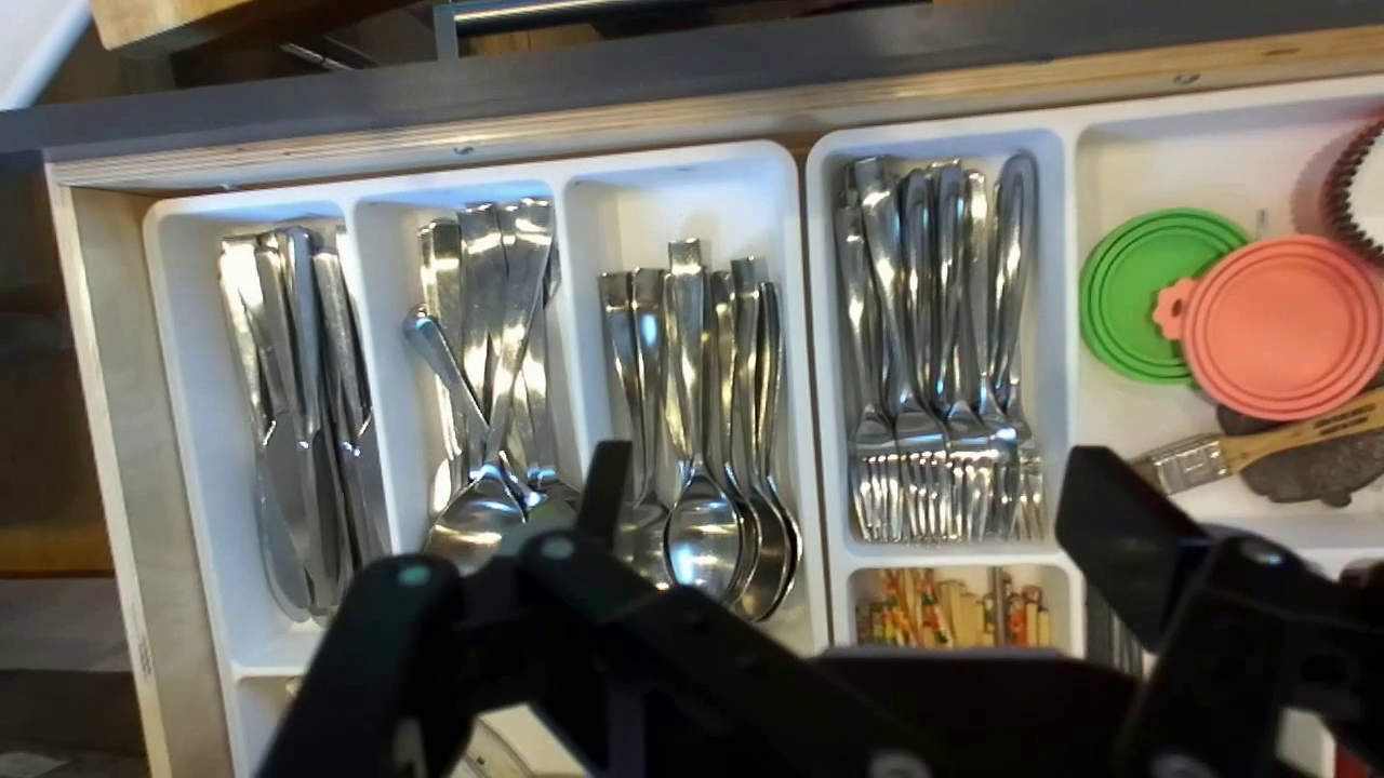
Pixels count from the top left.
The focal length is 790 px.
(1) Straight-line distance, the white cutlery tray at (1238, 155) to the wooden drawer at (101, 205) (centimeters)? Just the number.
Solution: 58.5
